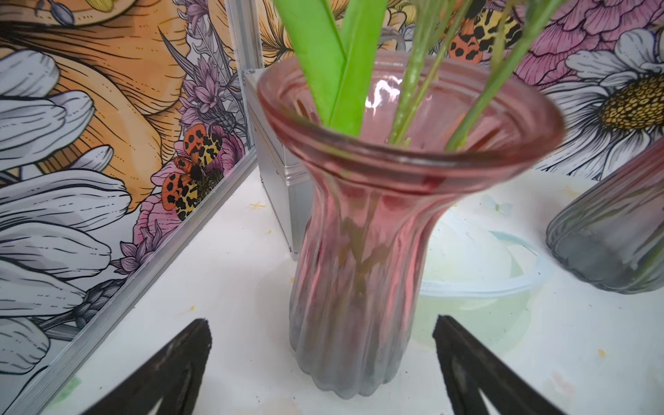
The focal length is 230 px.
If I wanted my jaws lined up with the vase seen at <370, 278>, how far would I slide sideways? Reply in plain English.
0.8 inches right, more or less.
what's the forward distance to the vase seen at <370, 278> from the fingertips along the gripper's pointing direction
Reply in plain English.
Approx. 0.7 inches.
